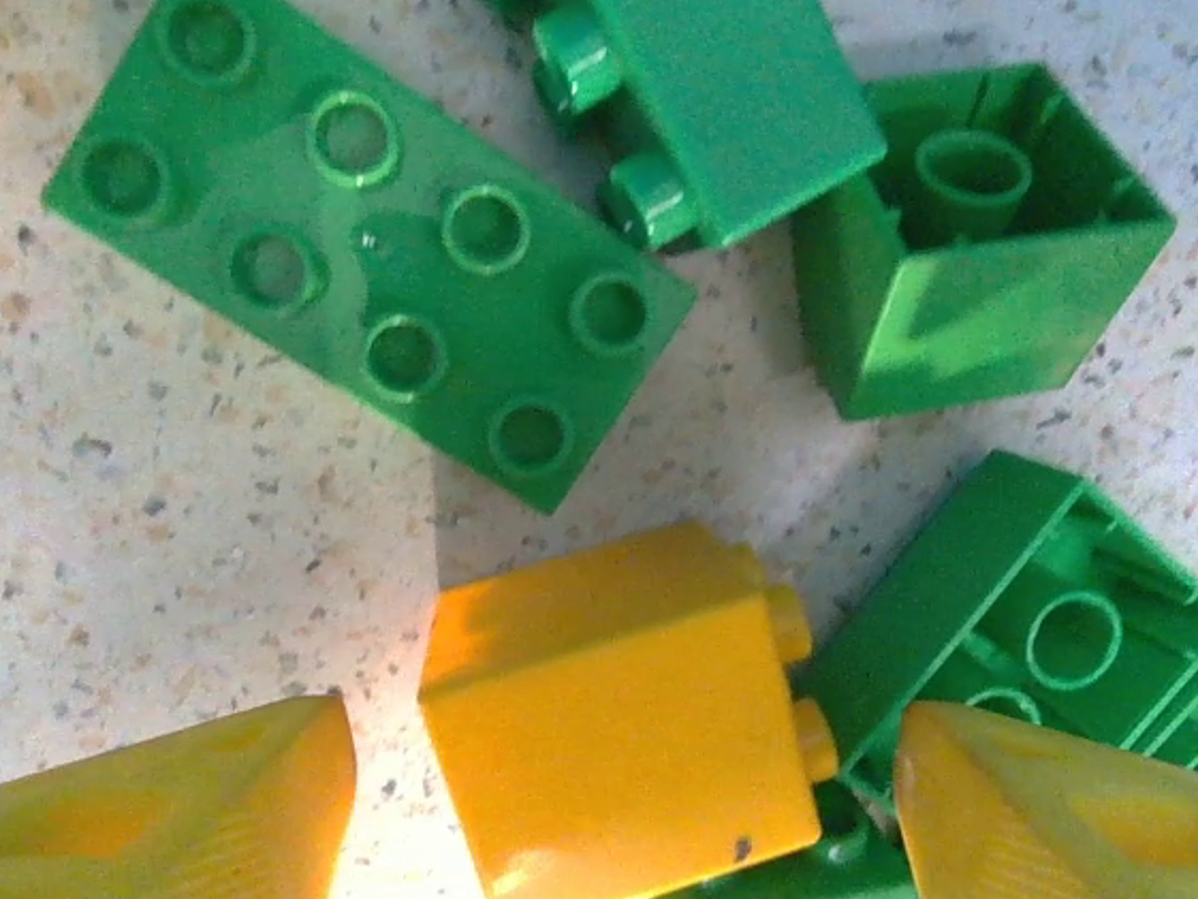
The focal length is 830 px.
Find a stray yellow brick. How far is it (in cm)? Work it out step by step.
Position in the image: (607, 735)
Edges: (445, 775), (786, 673)
Size in pixels = √((786 - 445)² + (775 - 673)²) = 356 px
Physical size ≈ 3.8 cm
Distance = focal length · physical size / size in pixels = 830 · 3.8 / 356 = 8.9 cm
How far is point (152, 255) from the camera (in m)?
0.086
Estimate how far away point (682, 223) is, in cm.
8.5
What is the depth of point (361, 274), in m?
0.088
